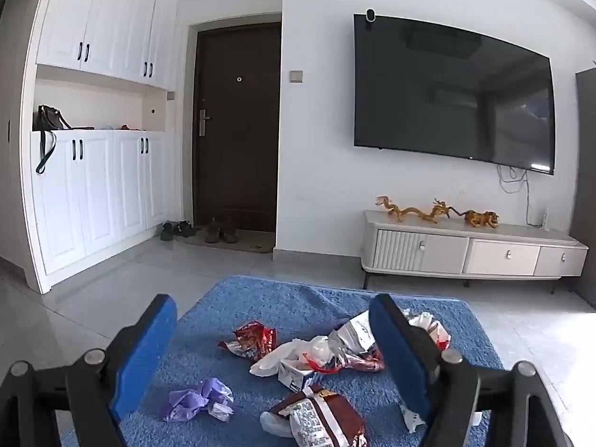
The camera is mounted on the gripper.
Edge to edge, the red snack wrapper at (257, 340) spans 6.5 centimeters.
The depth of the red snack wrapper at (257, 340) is 40.7 centimeters.
